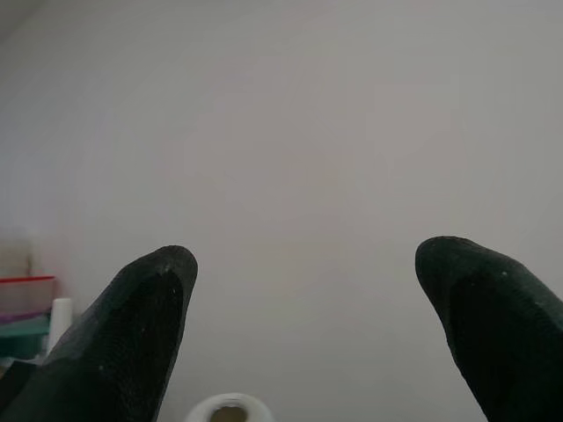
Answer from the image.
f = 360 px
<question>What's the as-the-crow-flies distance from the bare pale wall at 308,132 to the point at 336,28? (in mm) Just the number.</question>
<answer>241</answer>
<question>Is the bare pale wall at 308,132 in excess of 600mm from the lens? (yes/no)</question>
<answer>yes</answer>
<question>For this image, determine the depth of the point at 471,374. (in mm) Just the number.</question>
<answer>79</answer>
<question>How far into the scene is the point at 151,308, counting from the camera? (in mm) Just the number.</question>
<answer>71</answer>
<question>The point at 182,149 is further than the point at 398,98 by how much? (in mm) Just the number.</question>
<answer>166</answer>
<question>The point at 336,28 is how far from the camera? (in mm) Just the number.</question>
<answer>797</answer>
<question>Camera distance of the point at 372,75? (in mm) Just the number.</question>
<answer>783</answer>
